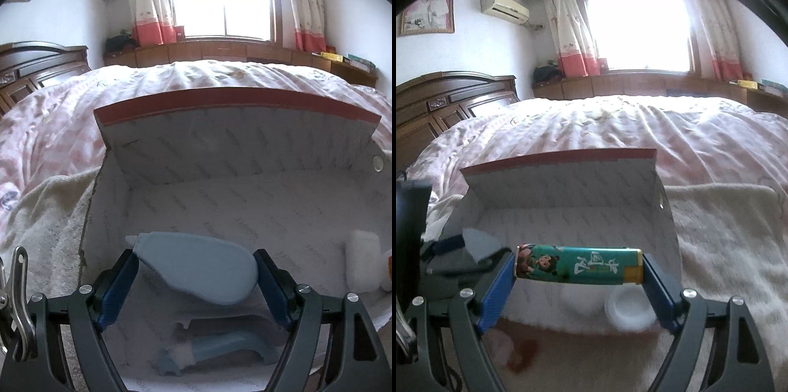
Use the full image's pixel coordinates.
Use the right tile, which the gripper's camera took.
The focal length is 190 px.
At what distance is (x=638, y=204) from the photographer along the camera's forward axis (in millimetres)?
239

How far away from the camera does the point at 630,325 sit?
101 millimetres

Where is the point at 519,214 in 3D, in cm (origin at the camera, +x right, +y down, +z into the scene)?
(-10.8, 2.8, 26.1)

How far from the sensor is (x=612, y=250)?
107 millimetres

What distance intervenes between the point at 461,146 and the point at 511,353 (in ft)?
2.315

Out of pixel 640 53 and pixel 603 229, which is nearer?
pixel 603 229

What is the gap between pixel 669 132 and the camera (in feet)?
1.202

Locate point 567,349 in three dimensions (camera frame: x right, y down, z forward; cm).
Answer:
(-1.9, 14.0, 12.5)

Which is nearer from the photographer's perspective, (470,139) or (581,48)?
(470,139)

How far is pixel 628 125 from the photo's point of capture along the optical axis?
41.2cm

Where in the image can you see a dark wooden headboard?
(418, 111)

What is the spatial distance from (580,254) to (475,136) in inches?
29.80

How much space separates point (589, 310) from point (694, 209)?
186 mm

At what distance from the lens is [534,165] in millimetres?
214

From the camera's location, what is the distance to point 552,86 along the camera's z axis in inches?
79.62

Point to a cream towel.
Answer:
[735,241]

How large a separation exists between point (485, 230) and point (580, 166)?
0.581 feet

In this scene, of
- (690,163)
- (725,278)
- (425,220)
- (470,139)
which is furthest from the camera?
(470,139)

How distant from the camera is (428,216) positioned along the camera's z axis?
0.309 m

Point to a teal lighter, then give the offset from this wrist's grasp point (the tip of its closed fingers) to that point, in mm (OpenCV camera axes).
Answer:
[581, 265], offset (4, -3, -26)
